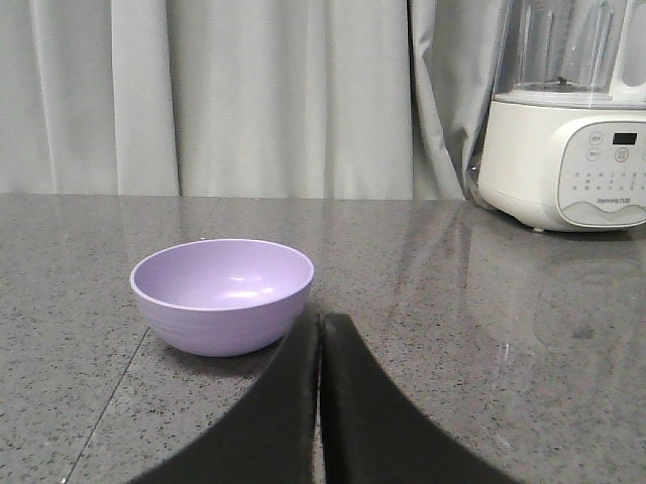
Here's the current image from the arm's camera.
### What distance is the white appliance at (566, 150) from the camera at? Reply in plain English.
Relative to the camera, the white appliance at (566, 150) sits at a depth of 61.3 centimeters.

### How far off is the point at (413, 406) from whoever took this picture? Reply in plain English.
The depth of the point at (413, 406) is 8.0 centimeters.

### Estimate how far from the lens the point at (309, 441) is. Reply in plain English.
From the viewpoint of this photo, the point at (309, 441) is 6.9 centimeters away.

### Which is the more distant of the point at (190, 292) and the point at (295, 421)? Reply in plain English.
Given the point at (190, 292) and the point at (295, 421), the farther one from the lens is the point at (190, 292).

### the point at (280, 401) or the point at (299, 291) nearer to camera
Reply in plain English.
Between the point at (280, 401) and the point at (299, 291), the one closer to the camera is the point at (280, 401).

### Range to the point at (96, 344)? Reply in plain English.
In camera coordinates, the point at (96, 344) has a depth of 38.5 centimeters.

### How much distance lies between the white appliance at (566, 150) and the point at (295, 421), point to point? Reply in plain English.
The distance of the white appliance at (566, 150) from the point at (295, 421) is about 62.7 centimeters.

### How far is it from the point at (190, 292) over to the point at (309, 441)? Reply in plain English.
Measured point to point, the point at (190, 292) and the point at (309, 441) are 36.8 centimeters apart.

